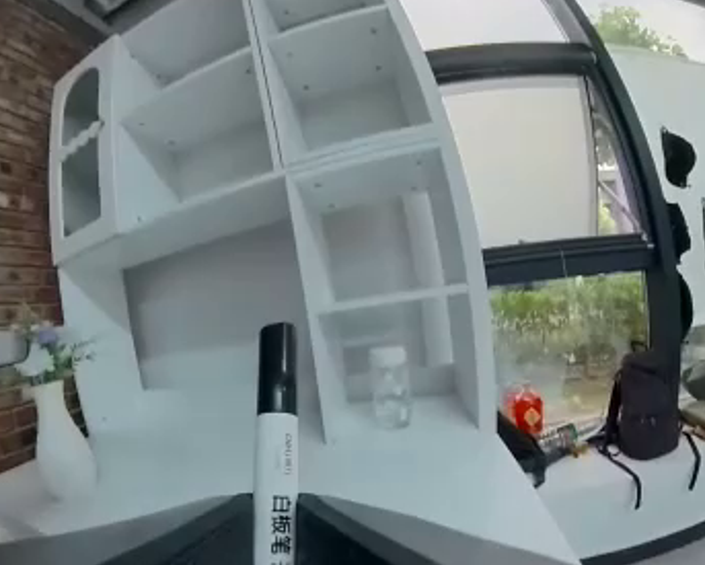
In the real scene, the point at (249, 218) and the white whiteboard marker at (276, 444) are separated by 70.5 cm, point to point.
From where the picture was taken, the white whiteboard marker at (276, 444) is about 9.6 cm away.
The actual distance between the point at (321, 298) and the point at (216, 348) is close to 50.2 cm.
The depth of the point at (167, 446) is 52.4 cm.
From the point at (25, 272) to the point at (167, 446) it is 69.3 cm.
